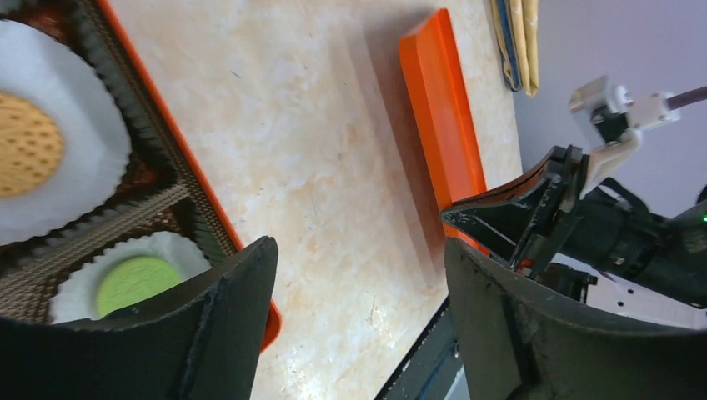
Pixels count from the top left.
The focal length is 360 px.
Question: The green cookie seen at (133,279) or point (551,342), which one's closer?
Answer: point (551,342)

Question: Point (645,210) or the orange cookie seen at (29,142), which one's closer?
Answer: orange cookie seen at (29,142)

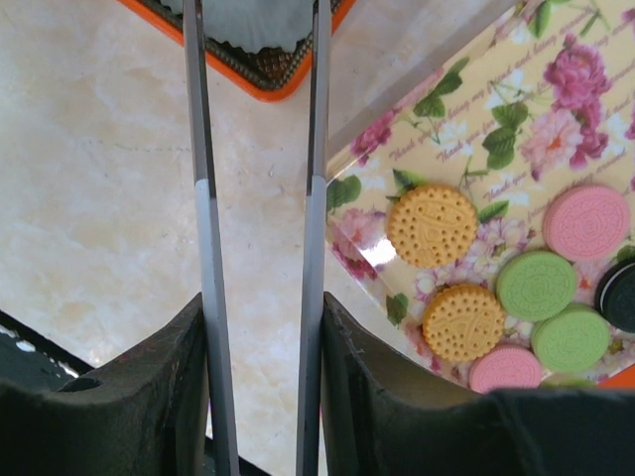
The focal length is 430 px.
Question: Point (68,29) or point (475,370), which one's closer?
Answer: point (68,29)

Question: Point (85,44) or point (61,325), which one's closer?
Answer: point (85,44)

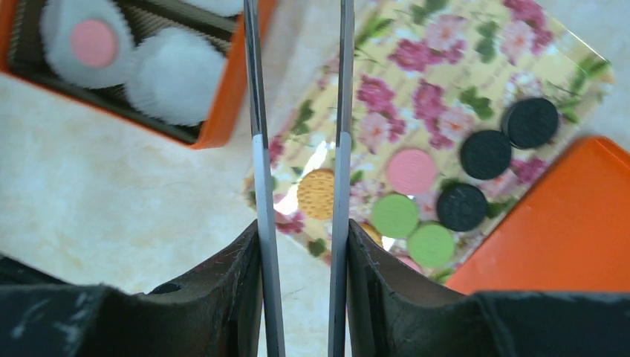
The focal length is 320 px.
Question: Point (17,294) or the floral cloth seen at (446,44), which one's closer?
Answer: point (17,294)

